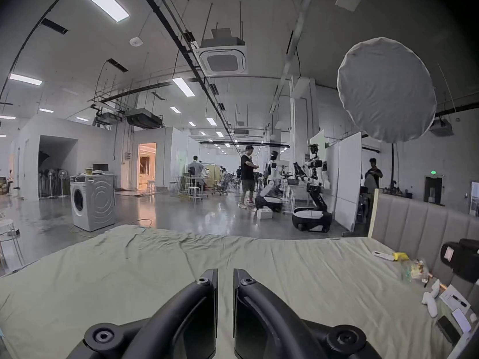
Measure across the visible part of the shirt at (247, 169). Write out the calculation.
True span ~ 64.5 cm
Endpoints: (247, 155), (247, 179)
Span in pixels = 179 - 155 = 24 px
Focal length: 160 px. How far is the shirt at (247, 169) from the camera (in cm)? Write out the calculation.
Distance from the camera = focal length * true span / span in pixels = 160 * 64.5 / 24 = 430.0 cm
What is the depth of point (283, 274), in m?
0.619
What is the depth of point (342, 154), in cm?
276.1
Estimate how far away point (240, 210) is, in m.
4.270
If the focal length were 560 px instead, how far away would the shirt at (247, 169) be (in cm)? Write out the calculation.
Distance from the camera = focal length * true span / span in pixels = 560 * 64.5 / 24 = 1505.0 cm
